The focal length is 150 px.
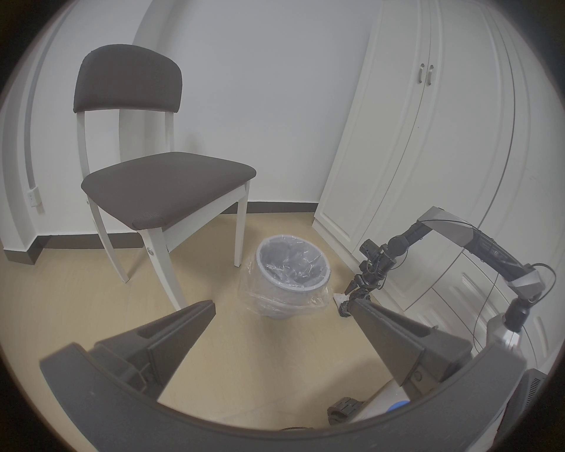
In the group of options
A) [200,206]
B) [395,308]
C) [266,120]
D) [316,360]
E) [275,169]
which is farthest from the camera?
[275,169]

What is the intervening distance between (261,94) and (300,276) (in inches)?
36.06

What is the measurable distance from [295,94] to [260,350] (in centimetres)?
122.1

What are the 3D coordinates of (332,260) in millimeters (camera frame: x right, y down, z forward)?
(292, 201, 859)

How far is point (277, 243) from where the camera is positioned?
0.515m

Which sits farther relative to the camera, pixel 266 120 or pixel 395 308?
pixel 266 120

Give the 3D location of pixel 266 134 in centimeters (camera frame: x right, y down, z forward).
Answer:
(-9.7, -54.0, 81.2)

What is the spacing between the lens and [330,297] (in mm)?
641

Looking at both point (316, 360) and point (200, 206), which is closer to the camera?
point (200, 206)

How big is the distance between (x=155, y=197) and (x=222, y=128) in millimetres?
711

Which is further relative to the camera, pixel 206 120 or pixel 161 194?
pixel 206 120

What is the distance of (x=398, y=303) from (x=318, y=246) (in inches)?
21.88

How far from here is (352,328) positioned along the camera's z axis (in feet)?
1.708

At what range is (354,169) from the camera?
0.746 metres

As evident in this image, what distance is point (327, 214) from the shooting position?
962 mm

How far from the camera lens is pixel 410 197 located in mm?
504

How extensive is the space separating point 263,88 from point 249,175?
0.641 m

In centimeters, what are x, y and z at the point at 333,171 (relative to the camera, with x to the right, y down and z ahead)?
(31.2, -34.2, 88.2)

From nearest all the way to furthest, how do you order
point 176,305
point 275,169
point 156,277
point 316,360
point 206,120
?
point 176,305
point 316,360
point 156,277
point 206,120
point 275,169

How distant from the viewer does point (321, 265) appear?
1.553 ft

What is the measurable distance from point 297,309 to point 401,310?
21.89 inches

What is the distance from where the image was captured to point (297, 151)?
0.956 meters

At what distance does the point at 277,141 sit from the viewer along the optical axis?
863 millimetres
